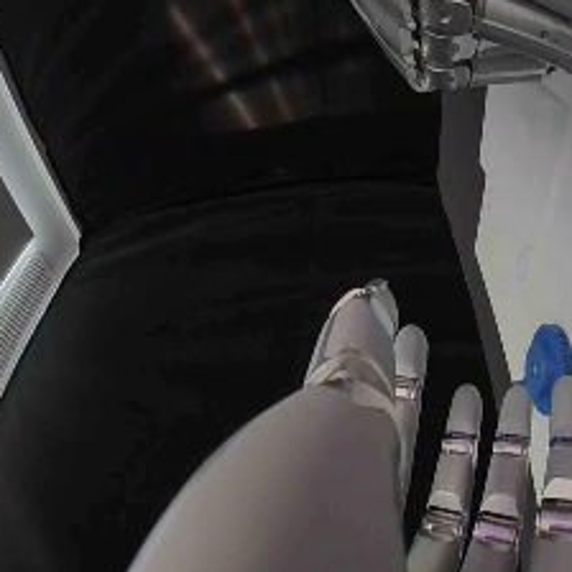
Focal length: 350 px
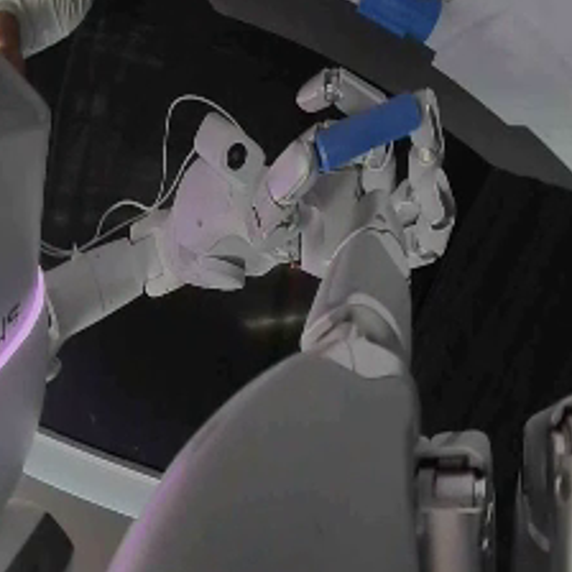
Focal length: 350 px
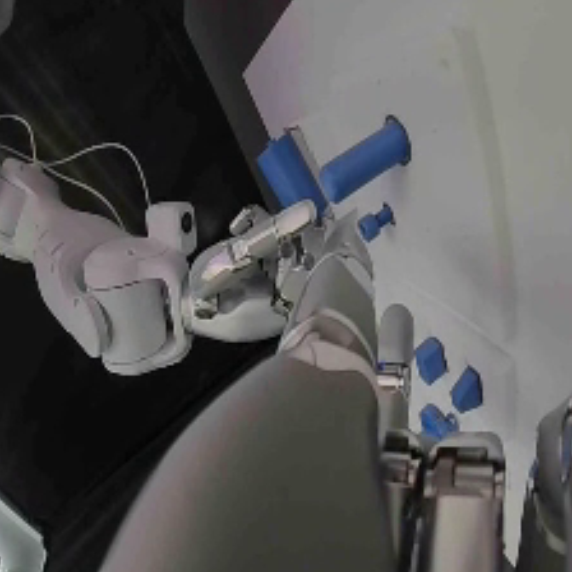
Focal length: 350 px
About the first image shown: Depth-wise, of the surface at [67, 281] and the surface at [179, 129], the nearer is the surface at [179, 129].
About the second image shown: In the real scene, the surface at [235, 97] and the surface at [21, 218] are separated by 33 in, point to point.
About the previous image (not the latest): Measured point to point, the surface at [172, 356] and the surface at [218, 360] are 7 in apart.
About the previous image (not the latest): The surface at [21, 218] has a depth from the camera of 8 in.
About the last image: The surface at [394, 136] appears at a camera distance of 6 in.
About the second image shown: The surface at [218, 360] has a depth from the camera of 49 in.
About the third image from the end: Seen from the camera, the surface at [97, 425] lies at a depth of 33 in.
